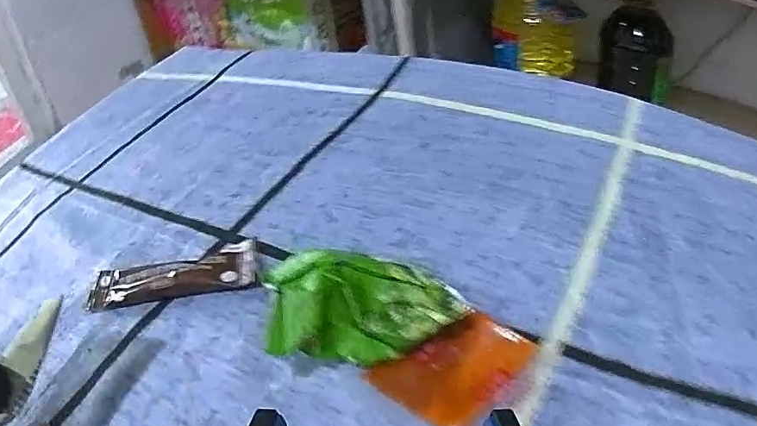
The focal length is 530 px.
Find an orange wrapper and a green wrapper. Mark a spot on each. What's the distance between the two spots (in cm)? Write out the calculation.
Orange wrapper: pixel (453, 370), depth ~ 19.0 cm
Green wrapper: pixel (358, 310), depth ~ 19.4 cm
Gap in the image plane ~ 4.1 cm
Depth gap = 19.4 - 19.0 = 0.4 cm
Straight-line distance = sqrt(gap in the image plane**2 + depth gap**2) = sqrt(4.1**2 + 0.4**2) = 4.1 cm
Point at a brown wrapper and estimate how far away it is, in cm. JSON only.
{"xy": [172, 279], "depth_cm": 23.8}
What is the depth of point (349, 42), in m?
1.000
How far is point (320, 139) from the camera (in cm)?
31.6
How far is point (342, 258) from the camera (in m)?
0.202
